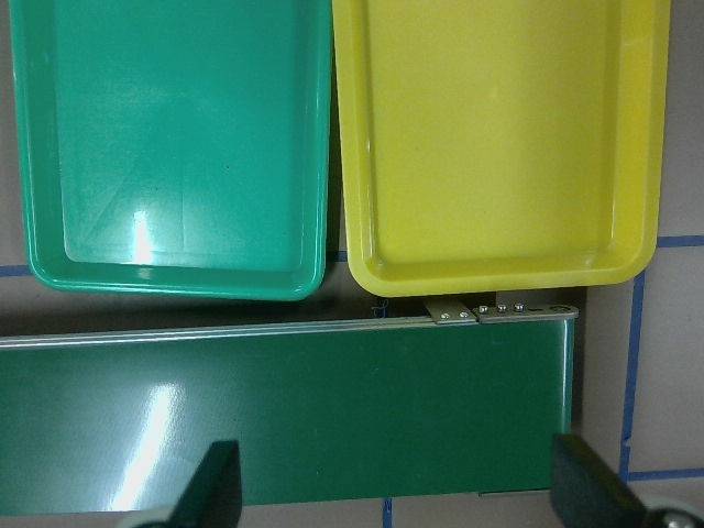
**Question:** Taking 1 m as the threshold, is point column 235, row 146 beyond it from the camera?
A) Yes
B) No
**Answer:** B) No

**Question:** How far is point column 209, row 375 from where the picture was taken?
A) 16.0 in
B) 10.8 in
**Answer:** A) 16.0 in

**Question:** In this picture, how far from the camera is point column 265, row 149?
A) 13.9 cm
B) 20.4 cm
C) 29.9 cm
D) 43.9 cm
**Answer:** D) 43.9 cm

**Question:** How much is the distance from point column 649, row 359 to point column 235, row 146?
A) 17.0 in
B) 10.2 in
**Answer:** A) 17.0 in

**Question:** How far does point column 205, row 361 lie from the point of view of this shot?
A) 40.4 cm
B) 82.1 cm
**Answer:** A) 40.4 cm

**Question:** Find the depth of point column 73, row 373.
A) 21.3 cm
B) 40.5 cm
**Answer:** B) 40.5 cm

